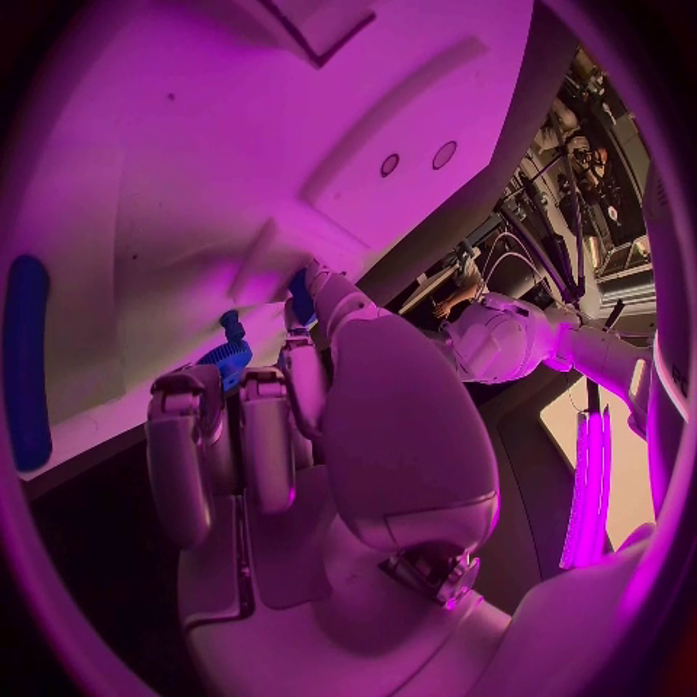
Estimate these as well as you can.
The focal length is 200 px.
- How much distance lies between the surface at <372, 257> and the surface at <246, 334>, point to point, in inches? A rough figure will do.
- Best guess: 5 in.
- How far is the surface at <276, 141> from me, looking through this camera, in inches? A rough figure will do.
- The surface at <276, 141> sits about 2 in away.
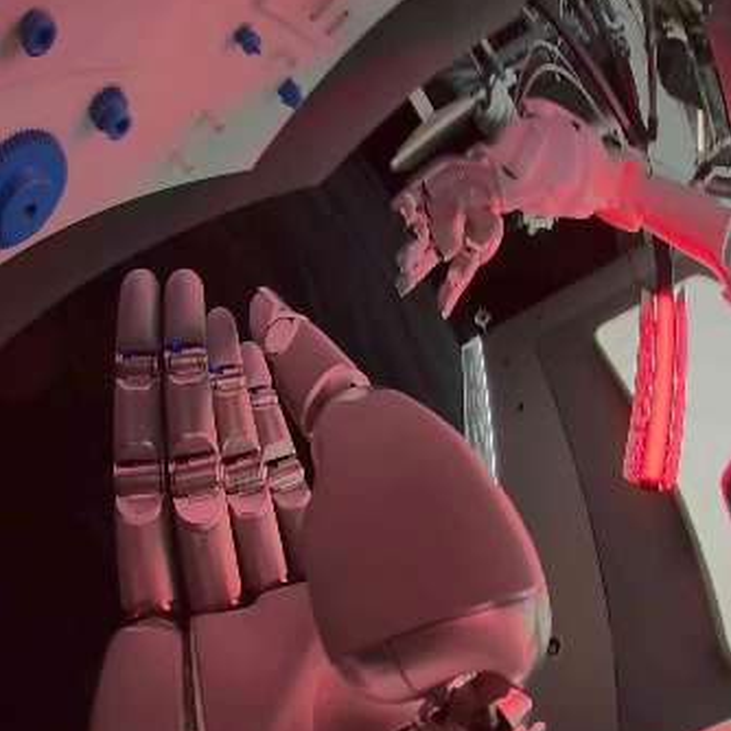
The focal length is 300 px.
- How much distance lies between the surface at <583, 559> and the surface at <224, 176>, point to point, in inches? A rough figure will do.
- Best guess: 69 in.
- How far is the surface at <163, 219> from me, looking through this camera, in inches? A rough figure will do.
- The surface at <163, 219> sits about 11 in away.
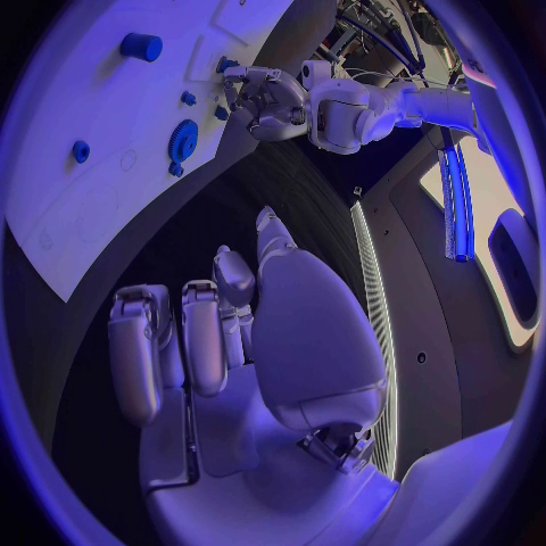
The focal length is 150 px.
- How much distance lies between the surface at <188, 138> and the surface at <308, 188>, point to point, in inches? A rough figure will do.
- Best guess: 70 in.
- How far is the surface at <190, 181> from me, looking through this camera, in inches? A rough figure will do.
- The surface at <190, 181> sits about 13 in away.
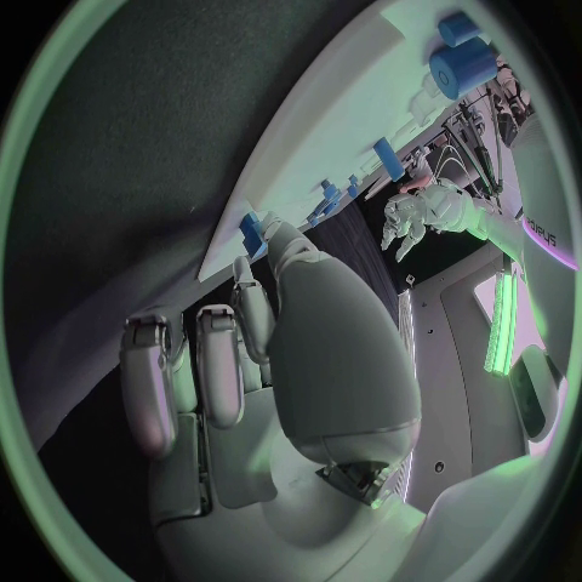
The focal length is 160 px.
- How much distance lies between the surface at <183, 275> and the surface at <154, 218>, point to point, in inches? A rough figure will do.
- Best guess: 4 in.
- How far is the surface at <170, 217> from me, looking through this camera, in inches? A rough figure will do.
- The surface at <170, 217> sits about 3 in away.
